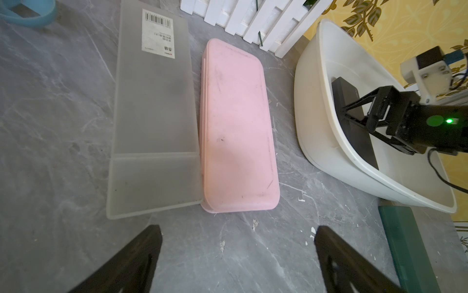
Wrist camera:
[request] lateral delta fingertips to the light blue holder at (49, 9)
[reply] To be in line with the light blue holder, the fingertips should slide 5.8 inches left.
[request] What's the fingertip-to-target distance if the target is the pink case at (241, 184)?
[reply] The Euclidean distance from the gripper fingertips to the pink case is 2.7 inches.
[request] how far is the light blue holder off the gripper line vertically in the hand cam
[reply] The gripper's vertical error to the light blue holder, expressed in its own frame, is 4.6 inches up.
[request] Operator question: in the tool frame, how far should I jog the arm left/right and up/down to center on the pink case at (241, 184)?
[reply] The sideways and vertical offset from the gripper's axis to the pink case at (241, 184) is 0.2 inches right and 0.8 inches down.
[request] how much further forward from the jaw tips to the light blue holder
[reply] Looking down the gripper's axis, the fingertips are behind the light blue holder by 3.9 inches.
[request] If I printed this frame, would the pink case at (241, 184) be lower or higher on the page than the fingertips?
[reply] In the frame, the pink case at (241, 184) appears higher than the fingertips.
